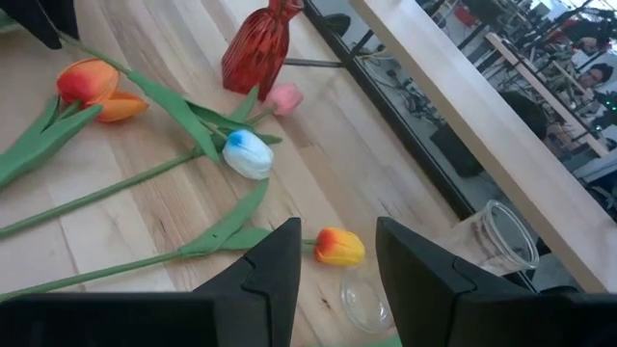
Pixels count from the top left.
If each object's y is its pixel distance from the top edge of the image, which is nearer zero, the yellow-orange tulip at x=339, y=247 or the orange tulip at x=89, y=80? the orange tulip
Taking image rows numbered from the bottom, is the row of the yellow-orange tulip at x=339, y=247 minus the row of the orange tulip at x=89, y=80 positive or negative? negative
